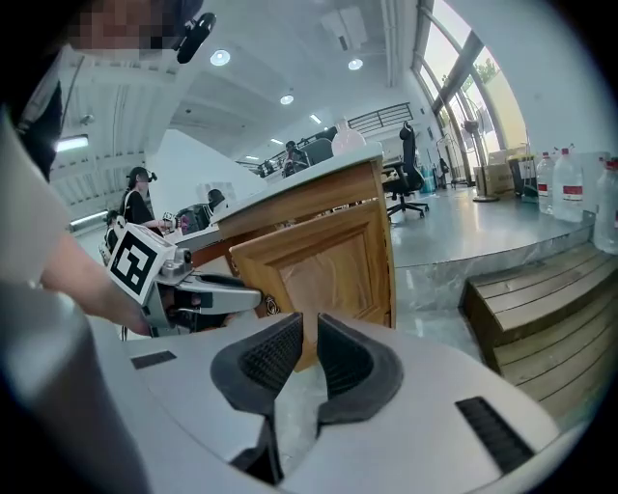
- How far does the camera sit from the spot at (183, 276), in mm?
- Somewhere near 152 mm.
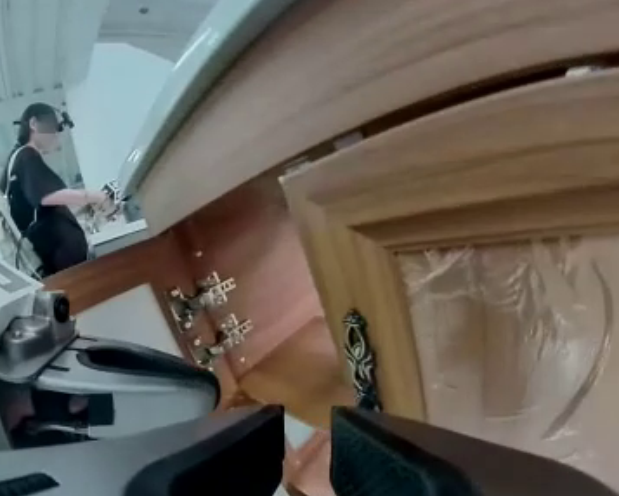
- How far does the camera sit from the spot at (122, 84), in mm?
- Somewhere near 2826 mm.
